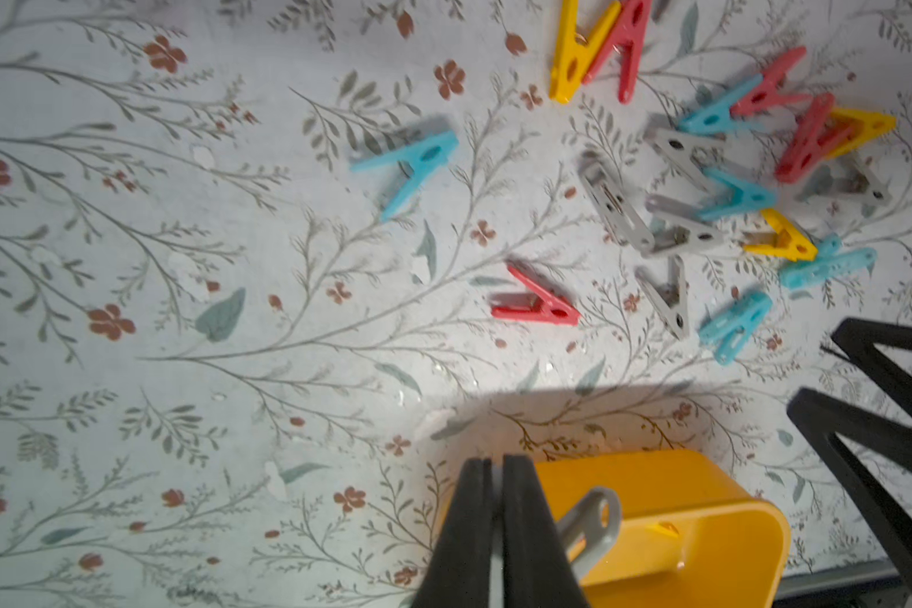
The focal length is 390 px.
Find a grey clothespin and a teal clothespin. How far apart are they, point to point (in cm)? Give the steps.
Grey clothespin: at (620, 216), depth ≈ 22.9 cm
Teal clothespin: at (713, 120), depth ≈ 23.8 cm
Gap across the image ≈ 8.2 cm
Depth gap = 23.8 − 22.9 = 0.9 cm
Straight-line distance = √(gap across the image² + depth gap²) = √(8.2² + 0.9²) = 8.2 cm
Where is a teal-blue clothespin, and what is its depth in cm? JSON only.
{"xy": [728, 332], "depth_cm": 28.0}
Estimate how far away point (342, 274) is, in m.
0.213
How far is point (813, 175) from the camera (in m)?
0.275
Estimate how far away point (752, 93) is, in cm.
23.7
